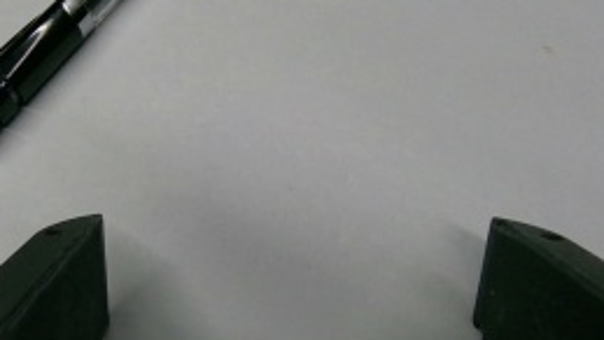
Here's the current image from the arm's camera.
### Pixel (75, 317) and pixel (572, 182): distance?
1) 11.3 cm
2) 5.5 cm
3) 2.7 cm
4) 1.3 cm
1)

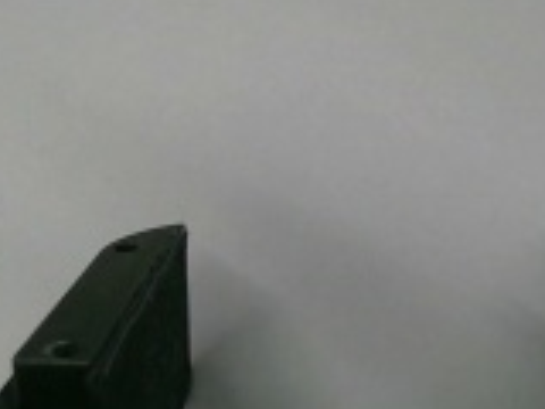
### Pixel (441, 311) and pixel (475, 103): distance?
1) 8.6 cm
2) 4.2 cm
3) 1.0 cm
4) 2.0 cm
2)

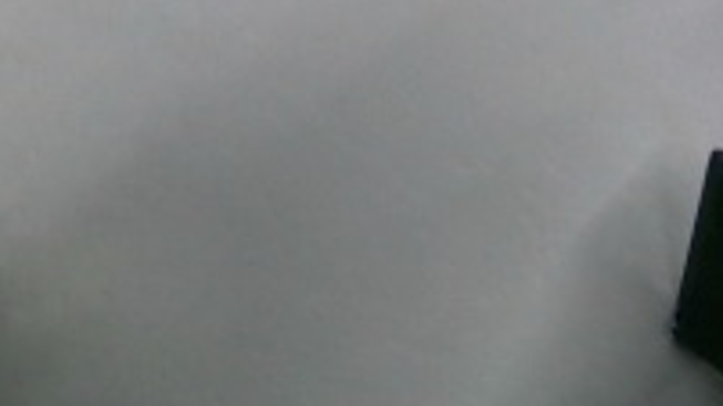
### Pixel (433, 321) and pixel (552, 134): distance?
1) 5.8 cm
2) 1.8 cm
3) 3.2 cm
3)

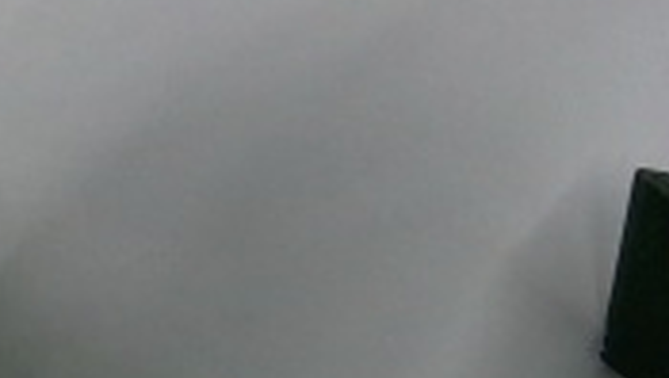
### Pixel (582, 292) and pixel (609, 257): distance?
0.6 cm

